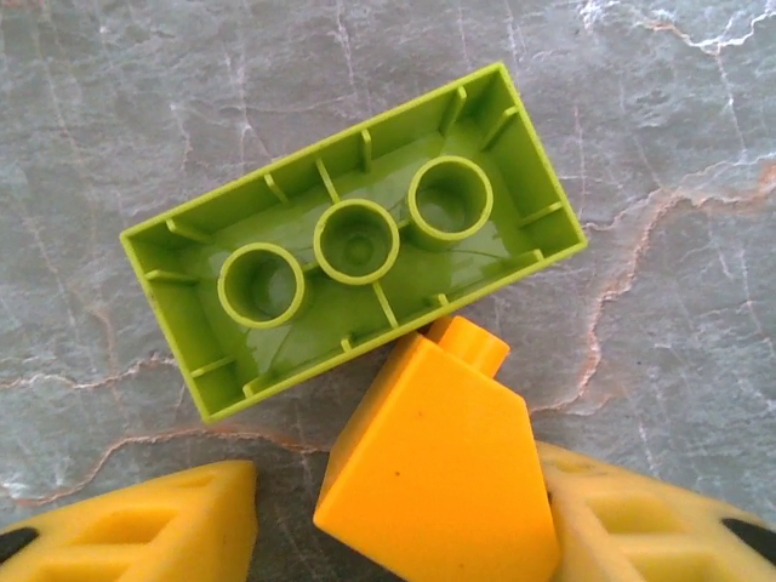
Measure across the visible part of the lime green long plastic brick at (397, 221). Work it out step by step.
True size ~ 6.2 cm
Edge pixels: (163, 329), (544, 154)
Size in pixels = sqrt((544 - 163)**2 + (329 - 154)**2) = 419 px
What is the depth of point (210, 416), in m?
0.069
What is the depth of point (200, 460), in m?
0.093
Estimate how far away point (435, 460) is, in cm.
6.3
